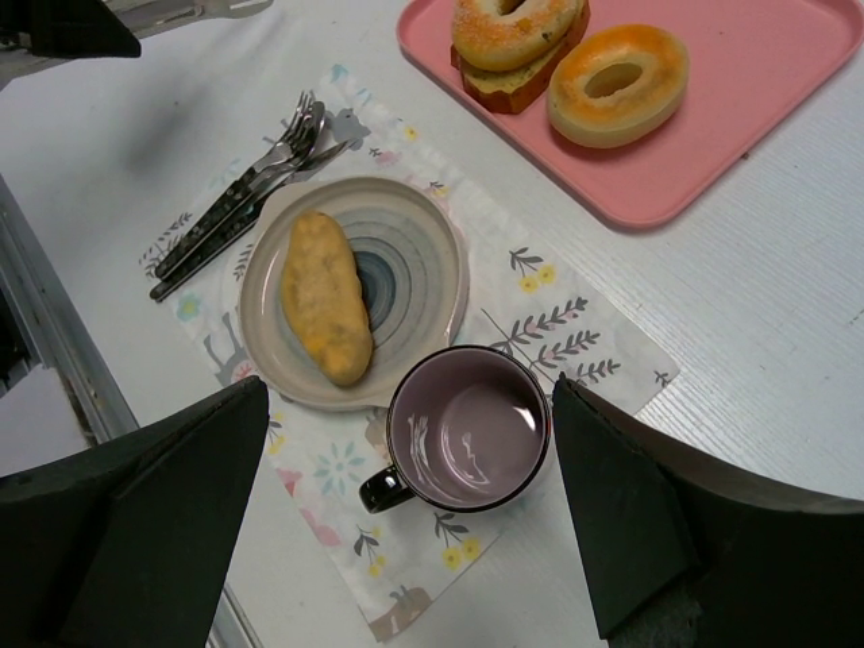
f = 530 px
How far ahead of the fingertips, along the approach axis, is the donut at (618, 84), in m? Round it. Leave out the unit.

0.30

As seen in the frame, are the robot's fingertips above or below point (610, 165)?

below

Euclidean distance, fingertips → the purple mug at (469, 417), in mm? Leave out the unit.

218

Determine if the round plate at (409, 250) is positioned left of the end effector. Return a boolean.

true

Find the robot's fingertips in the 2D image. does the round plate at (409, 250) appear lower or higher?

higher

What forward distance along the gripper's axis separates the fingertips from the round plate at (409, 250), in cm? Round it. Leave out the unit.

22

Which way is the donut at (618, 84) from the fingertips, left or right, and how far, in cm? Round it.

14 right

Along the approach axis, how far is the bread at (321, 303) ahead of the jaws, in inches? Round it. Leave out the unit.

7

